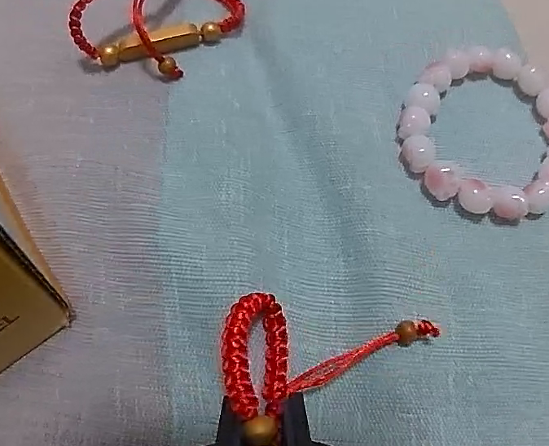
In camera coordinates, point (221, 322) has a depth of 12.6 cm.
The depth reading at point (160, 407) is 11.6 cm.
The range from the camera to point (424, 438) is 11.1 cm.
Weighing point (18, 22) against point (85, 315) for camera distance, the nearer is point (85, 315).
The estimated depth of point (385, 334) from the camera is 12.5 cm.
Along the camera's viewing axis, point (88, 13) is 19.4 cm out.
